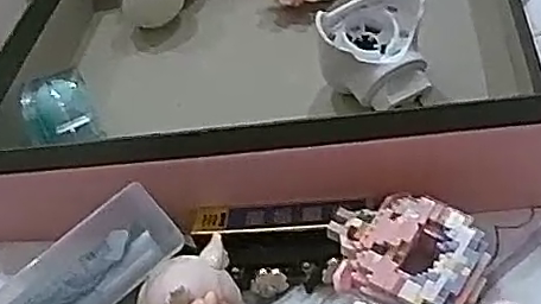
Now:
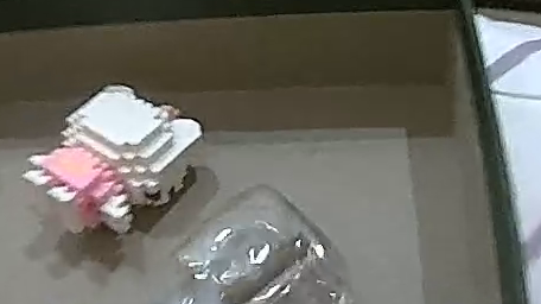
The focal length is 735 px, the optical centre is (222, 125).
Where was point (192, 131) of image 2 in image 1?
out of view
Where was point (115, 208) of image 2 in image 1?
out of view
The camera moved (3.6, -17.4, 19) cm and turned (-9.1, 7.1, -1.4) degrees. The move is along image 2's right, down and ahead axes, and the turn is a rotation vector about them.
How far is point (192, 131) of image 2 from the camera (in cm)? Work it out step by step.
Same point in image 1: out of view, so can't triangulate
Depth ≈ 24.2 cm
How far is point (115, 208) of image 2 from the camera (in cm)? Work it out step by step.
Same point in image 1: out of view, so can't triangulate
Depth ≈ 22.8 cm
